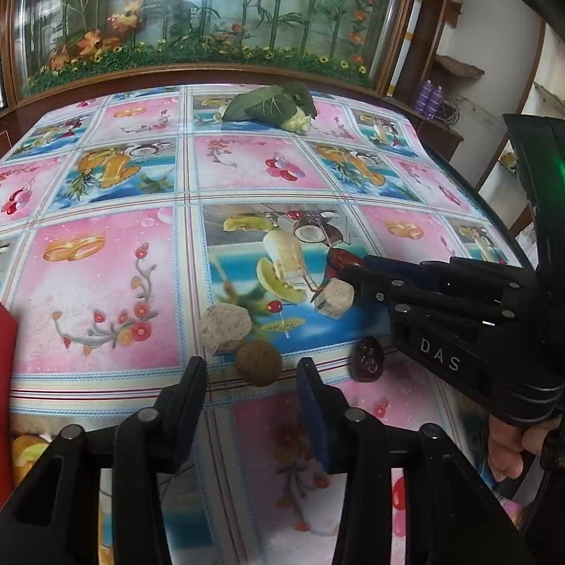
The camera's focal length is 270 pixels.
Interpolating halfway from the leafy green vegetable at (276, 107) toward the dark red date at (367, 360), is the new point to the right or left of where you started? right
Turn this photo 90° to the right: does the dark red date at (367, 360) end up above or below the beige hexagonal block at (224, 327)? below
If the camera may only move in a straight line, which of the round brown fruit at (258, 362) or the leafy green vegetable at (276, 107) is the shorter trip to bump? the round brown fruit
